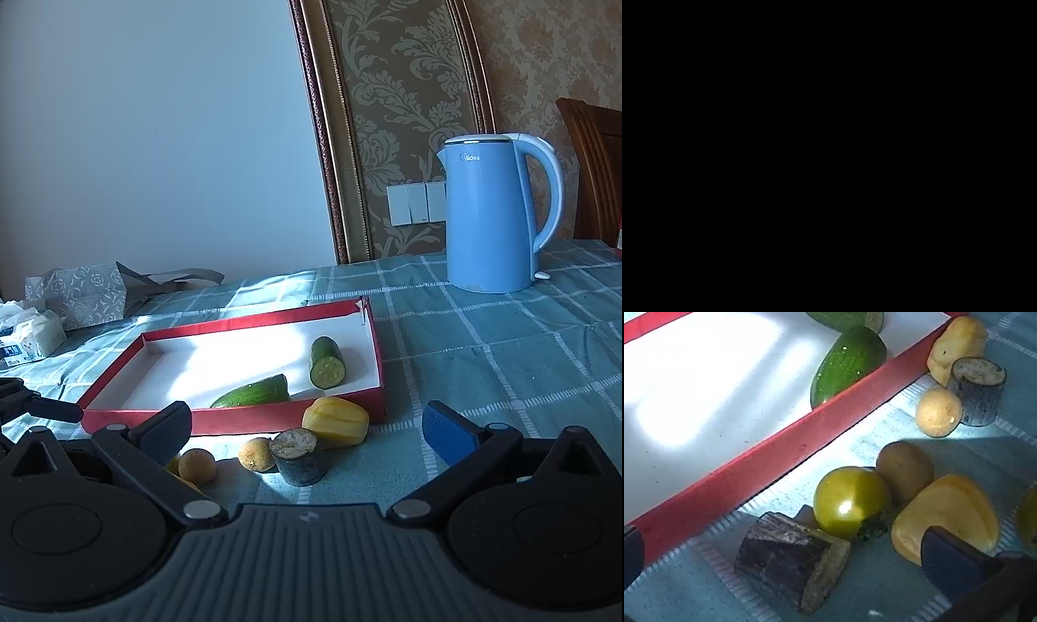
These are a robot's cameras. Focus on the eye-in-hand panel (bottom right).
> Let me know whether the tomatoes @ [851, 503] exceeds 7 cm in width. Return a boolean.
false
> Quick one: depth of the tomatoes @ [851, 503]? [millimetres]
181 mm from the camera.
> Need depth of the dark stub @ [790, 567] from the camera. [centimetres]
15.8 cm, roughly.
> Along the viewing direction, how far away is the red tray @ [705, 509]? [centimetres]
19.9 cm or so.
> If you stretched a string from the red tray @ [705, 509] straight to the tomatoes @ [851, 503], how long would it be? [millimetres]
Looks like 68 mm.
